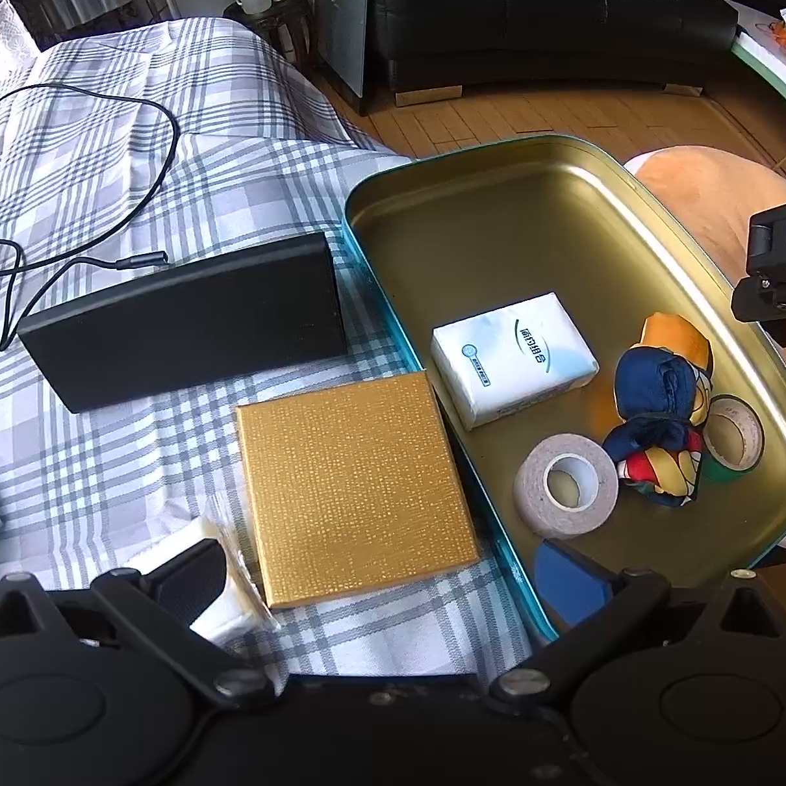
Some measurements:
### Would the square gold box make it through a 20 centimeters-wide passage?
yes

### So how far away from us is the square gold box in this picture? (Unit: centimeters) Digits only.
19.3

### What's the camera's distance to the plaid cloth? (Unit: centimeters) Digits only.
23.0

